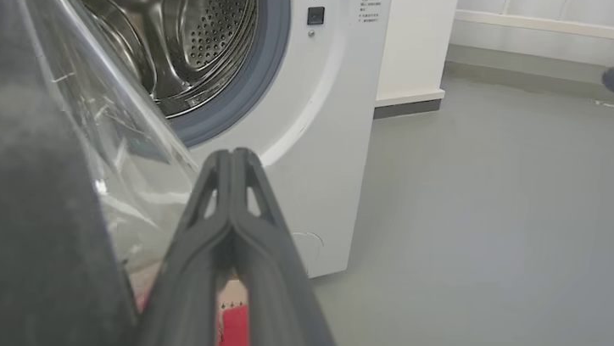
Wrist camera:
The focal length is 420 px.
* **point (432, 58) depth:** 129.2 cm
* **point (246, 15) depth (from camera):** 52.0 cm
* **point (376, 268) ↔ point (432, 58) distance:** 75.3 cm
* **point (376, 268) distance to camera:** 81.2 cm
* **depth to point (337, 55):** 54.5 cm
